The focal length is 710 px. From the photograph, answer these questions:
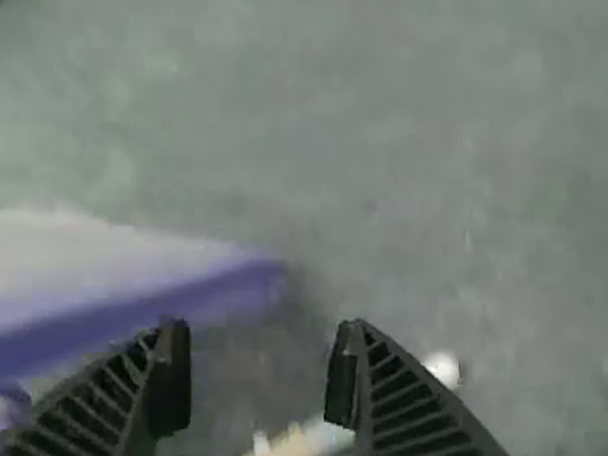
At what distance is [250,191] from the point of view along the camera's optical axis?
0.356 metres

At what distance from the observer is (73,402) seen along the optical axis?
0.102 metres

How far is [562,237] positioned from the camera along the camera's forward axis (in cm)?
30.6

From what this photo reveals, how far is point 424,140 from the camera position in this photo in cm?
35.6

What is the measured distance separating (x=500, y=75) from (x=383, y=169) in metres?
0.085

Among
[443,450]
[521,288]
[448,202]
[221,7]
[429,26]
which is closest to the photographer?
[443,450]

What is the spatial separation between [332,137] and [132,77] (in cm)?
14.7

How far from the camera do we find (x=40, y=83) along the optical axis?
450 mm

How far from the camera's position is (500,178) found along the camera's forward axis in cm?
33.1

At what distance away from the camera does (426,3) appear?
42.8 cm

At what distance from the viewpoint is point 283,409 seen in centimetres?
27.9

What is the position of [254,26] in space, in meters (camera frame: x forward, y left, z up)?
(0.448, 0.031, 0.128)

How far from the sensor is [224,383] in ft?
0.950

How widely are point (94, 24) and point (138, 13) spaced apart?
3.2cm

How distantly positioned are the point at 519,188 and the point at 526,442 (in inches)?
4.59

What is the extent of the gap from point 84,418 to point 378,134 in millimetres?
282

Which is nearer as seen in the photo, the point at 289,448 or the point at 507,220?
the point at 289,448

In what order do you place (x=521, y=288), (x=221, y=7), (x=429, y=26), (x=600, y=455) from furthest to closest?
(x=221, y=7) > (x=429, y=26) > (x=521, y=288) > (x=600, y=455)

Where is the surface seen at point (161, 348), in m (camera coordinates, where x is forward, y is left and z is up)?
(0.119, 0.024, -0.020)

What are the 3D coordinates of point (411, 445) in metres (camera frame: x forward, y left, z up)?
(0.095, -0.014, -0.028)

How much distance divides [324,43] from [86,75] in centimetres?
15.4

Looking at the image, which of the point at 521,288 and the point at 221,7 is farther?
the point at 221,7

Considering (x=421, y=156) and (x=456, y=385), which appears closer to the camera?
(x=456, y=385)
